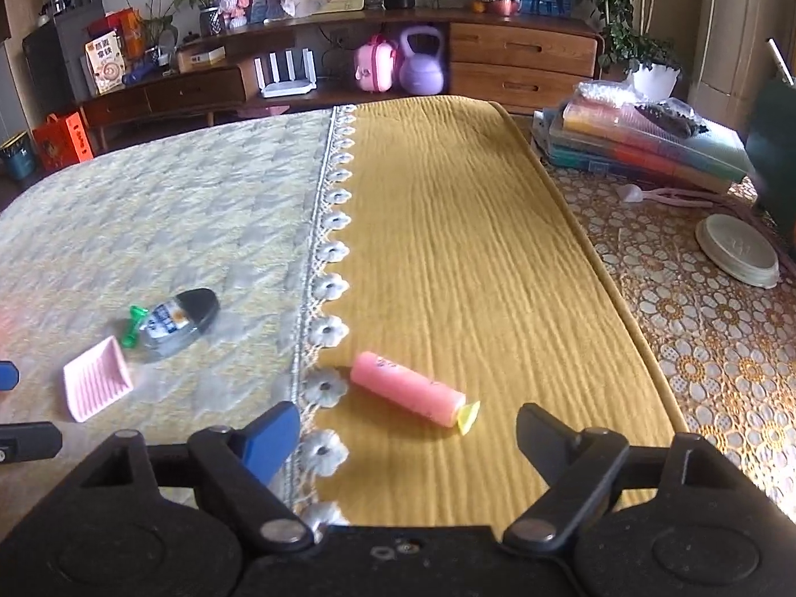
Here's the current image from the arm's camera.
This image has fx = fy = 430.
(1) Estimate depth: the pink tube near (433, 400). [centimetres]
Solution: 18 centimetres
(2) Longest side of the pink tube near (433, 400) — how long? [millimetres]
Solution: 60 millimetres
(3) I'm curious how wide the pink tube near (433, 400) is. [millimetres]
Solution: 17 millimetres
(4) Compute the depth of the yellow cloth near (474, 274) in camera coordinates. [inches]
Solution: 10 inches
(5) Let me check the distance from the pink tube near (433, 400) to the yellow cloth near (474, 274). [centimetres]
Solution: 10 centimetres
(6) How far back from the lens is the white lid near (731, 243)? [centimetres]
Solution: 27 centimetres
